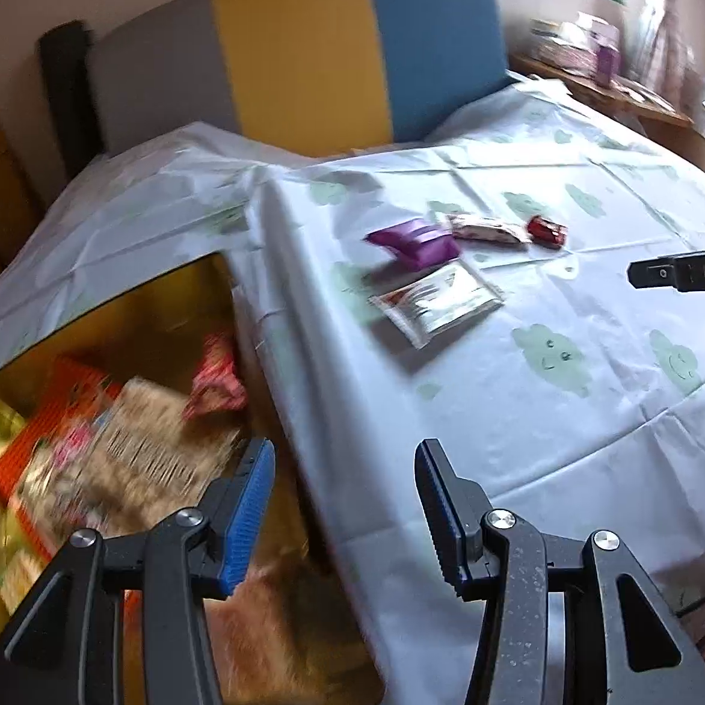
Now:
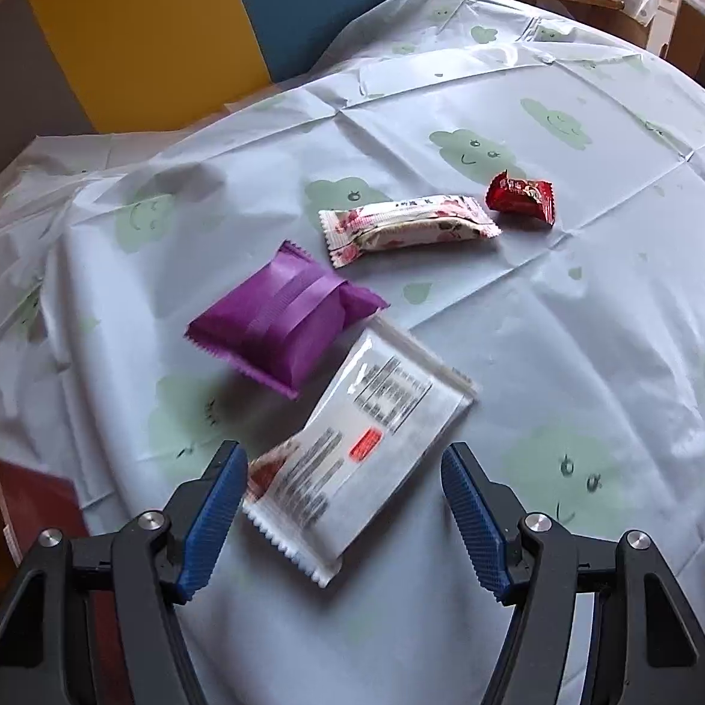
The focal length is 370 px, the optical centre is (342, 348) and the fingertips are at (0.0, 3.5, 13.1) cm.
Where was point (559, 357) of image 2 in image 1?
[551, 299]
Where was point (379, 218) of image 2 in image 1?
[468, 220]
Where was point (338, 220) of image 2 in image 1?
[446, 217]
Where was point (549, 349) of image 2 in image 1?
[547, 296]
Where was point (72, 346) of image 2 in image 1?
[270, 238]
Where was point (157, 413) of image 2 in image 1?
[334, 274]
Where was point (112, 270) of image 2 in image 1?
[308, 208]
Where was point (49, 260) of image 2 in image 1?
[257, 192]
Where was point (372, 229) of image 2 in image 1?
[464, 223]
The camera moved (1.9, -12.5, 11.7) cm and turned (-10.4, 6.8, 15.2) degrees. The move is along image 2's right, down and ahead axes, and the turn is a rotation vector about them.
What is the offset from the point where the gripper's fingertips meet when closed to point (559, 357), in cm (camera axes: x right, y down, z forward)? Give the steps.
In image 1: (551, 299)
Lens distortion: too large to triangulate
Depth by eye: about 13.8 cm
Right of the camera: about 9.2 cm
Down from the camera: about 0.4 cm
From the fingertips = (right, down, depth) - fingertips = (9.2, 0.4, 13.8) - (0.0, 3.5, 13.1) = (9.2, -3.1, 0.7) cm
If I closed now, would that point be between the fingertips? no
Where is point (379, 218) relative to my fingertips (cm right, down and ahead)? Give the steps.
In image 1: (468, 220)
Lens distortion: too large to triangulate
Depth by eye: about 16.2 cm
Right of the camera: about 1.7 cm
Down from the camera: about -6.0 cm
From the fingertips = (right, down, depth) - fingertips = (1.7, -6.0, 16.2) - (0.0, 3.5, 13.1) = (1.7, -9.5, 3.1) cm
If I closed now, would that point be between the fingertips? no
